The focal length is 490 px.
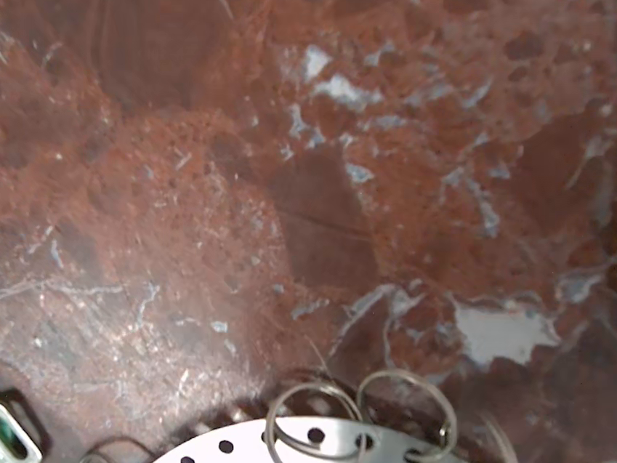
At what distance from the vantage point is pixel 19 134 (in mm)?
120

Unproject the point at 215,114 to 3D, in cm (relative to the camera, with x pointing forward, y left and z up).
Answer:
(11.6, 2.3, 2.6)

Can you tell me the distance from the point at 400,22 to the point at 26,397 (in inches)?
5.34

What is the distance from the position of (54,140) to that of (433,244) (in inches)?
3.83

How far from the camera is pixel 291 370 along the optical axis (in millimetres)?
124

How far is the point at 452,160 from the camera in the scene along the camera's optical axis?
114 millimetres

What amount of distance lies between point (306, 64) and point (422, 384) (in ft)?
0.248

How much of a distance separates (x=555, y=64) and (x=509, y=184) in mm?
24

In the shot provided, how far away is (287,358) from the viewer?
0.124 meters

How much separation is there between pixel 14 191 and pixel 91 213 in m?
0.023

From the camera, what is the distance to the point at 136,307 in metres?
0.125

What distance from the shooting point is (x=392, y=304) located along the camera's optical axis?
4.73 inches

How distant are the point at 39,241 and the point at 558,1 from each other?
0.132m

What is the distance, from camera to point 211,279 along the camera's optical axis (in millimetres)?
122

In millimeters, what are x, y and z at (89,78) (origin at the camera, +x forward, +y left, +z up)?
(117, 55, 36)

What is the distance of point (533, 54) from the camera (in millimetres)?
110

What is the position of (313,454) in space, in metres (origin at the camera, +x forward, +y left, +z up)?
(0.121, 0.000, -0.051)

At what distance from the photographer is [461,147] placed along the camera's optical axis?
0.373 ft
